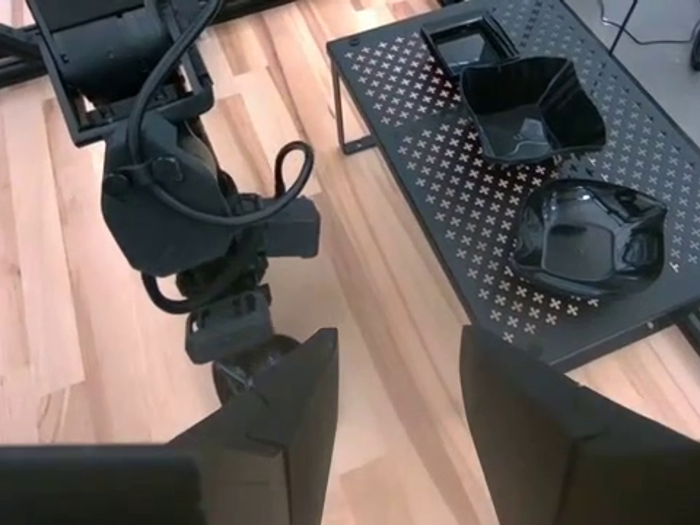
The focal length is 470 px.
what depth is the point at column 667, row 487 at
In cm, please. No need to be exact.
Estimated at 5 cm.
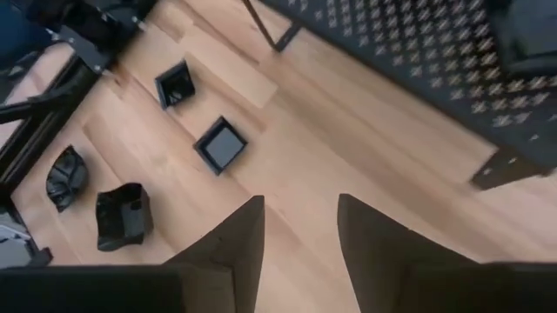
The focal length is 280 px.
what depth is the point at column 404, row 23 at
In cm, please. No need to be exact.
Estimated at 22 cm.
